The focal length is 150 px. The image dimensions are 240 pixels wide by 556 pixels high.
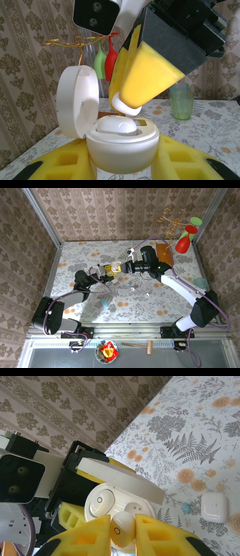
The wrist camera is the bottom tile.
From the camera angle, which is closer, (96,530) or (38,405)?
(96,530)

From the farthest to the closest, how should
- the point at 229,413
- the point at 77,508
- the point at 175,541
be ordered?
1. the point at 229,413
2. the point at 77,508
3. the point at 175,541

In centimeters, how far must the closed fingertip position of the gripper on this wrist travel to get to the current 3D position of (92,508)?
2.8

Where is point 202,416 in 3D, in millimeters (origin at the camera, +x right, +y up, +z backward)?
(239, 144, -423)

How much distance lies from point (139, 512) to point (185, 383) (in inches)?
23.84

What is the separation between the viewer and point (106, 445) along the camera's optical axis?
2.410 feet

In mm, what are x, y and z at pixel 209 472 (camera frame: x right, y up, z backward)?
(205, -15, -339)

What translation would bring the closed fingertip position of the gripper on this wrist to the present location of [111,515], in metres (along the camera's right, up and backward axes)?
(-0.008, 0.001, -0.011)

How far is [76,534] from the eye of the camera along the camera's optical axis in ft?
0.22

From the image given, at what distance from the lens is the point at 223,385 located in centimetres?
43.2

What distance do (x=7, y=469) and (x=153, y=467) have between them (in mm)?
379

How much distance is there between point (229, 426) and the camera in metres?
0.36

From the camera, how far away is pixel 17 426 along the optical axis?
1.744 ft

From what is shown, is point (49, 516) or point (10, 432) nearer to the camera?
point (49, 516)

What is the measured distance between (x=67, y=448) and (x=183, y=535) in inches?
25.93

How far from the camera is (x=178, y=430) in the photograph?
0.46 metres

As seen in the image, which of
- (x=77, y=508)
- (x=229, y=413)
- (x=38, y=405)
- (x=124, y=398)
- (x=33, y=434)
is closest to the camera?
(x=77, y=508)

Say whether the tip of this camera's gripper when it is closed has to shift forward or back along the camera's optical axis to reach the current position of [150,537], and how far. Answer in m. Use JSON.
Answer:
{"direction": "back", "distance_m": 0.022}

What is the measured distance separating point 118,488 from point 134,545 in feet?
0.13

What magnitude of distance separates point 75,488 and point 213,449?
0.34 m

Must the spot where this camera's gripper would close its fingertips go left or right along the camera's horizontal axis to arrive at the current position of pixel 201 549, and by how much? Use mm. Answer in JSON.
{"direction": "right", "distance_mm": 29}

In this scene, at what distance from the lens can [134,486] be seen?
8.0cm

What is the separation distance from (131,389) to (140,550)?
0.70m

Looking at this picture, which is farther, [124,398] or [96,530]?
[124,398]

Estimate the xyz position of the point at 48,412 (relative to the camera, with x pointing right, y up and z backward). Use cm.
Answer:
(-27.7, 20.5, -55.5)

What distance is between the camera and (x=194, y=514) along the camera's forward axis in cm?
31.4

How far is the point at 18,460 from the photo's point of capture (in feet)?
0.40
